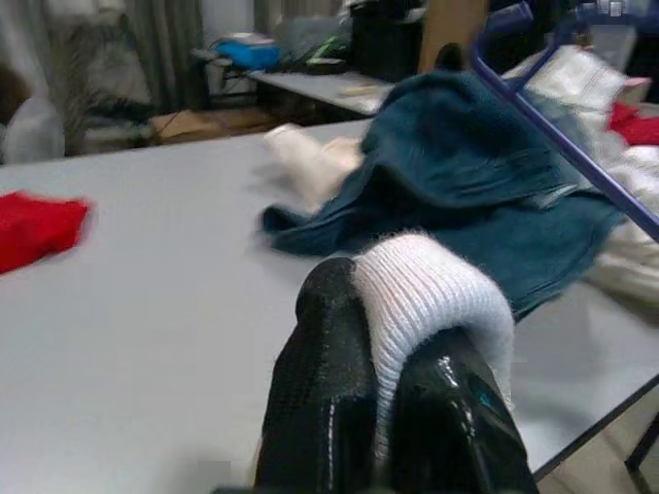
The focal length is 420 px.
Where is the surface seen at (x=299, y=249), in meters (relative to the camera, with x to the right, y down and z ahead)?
(-0.034, 0.002, 0.425)

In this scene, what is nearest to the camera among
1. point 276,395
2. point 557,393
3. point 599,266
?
point 276,395

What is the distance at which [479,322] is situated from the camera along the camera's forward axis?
6.6cm

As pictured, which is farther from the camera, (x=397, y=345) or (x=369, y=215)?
(x=369, y=215)

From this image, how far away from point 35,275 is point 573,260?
1.521 ft

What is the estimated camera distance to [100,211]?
20.19 inches

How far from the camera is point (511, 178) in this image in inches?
14.12

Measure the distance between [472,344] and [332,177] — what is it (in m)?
0.46

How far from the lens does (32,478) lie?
23.1 centimetres

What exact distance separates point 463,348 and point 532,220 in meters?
0.32

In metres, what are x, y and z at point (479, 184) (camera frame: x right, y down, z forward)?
(0.126, -0.054, 0.365)

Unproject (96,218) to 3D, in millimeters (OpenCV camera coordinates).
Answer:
(-279, -34, 497)

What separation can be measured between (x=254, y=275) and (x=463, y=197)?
20.1cm

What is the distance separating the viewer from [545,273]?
31.4 cm

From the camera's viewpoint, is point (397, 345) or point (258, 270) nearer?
point (397, 345)

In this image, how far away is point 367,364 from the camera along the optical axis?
59 mm

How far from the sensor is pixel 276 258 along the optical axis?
0.42 metres

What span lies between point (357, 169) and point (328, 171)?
0.342ft

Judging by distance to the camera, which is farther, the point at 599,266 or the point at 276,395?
the point at 599,266

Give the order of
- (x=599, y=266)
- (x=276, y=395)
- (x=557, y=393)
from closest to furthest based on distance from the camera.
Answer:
(x=276, y=395) < (x=557, y=393) < (x=599, y=266)

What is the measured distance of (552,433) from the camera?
258 mm

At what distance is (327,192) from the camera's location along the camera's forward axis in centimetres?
50.7

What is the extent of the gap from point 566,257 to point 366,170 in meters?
0.18
